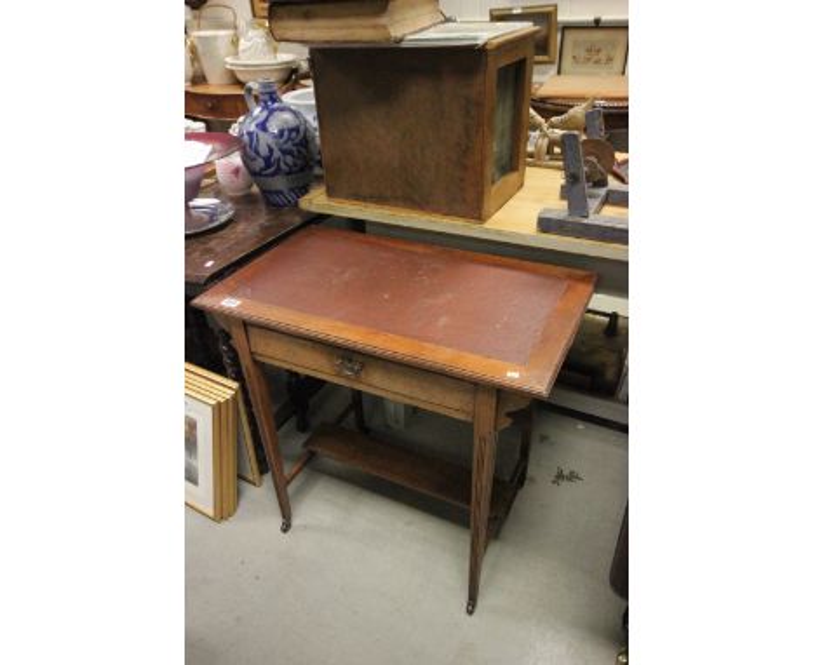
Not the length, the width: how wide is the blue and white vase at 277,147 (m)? About 0.21 metres.
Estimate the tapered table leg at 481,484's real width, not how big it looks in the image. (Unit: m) About 0.04 metres.
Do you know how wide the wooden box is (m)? About 0.39 metres.
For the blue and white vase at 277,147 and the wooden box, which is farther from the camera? The blue and white vase.
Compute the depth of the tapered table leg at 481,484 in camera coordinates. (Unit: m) About 1.67 metres.
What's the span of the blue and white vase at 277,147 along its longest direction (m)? About 0.35 metres.
